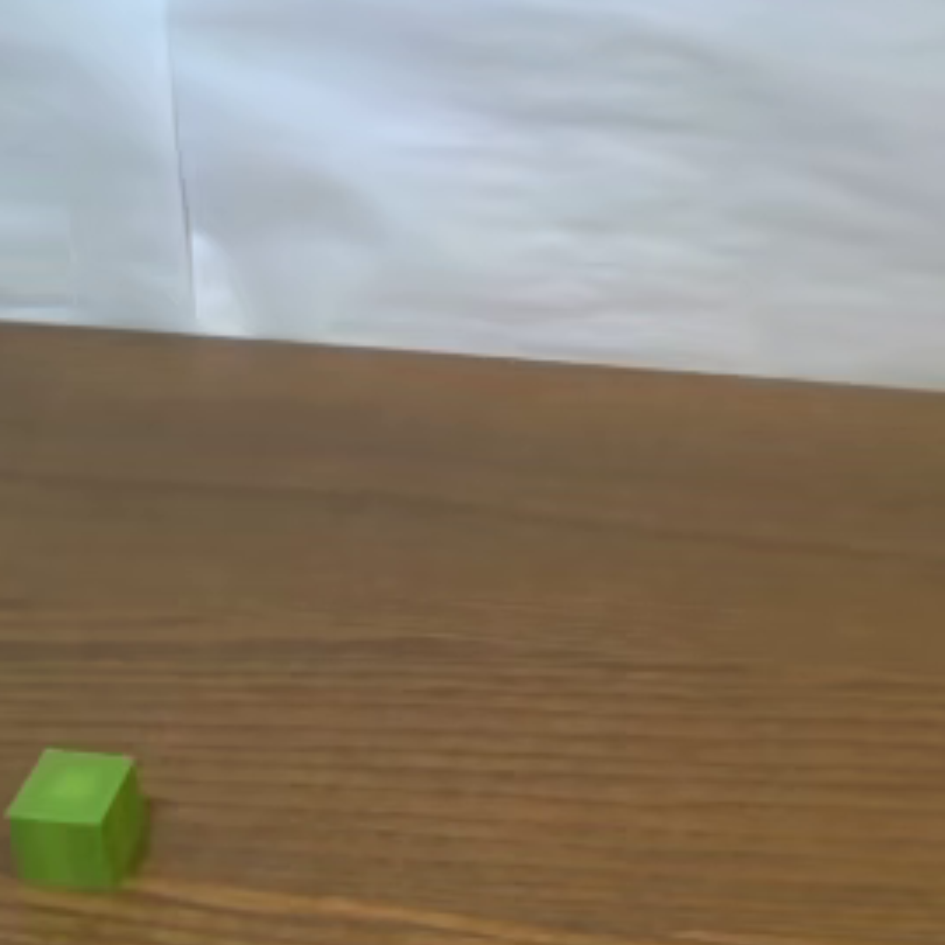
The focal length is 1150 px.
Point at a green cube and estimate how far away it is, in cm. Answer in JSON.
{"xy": [75, 813], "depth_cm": 30.2}
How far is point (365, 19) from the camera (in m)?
0.552
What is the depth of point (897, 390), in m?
0.628
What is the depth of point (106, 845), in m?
0.306
